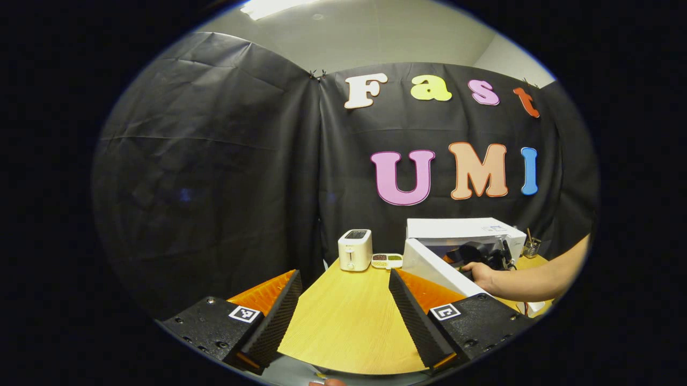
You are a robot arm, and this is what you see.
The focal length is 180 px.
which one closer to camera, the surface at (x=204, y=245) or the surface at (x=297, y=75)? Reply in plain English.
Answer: It looks like the surface at (x=204, y=245) is nearer.
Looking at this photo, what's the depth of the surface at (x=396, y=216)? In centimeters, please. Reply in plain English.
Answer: Approximately 80.5 centimetres.
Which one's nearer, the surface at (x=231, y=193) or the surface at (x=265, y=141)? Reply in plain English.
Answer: The surface at (x=231, y=193), I think.
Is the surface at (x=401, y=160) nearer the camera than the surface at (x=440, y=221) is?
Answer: No
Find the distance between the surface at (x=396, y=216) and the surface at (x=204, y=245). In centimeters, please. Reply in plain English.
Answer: About 80.8 centimetres apart.
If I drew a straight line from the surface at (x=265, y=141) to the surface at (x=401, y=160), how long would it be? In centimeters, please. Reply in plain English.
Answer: My estimate is 61.7 centimetres.
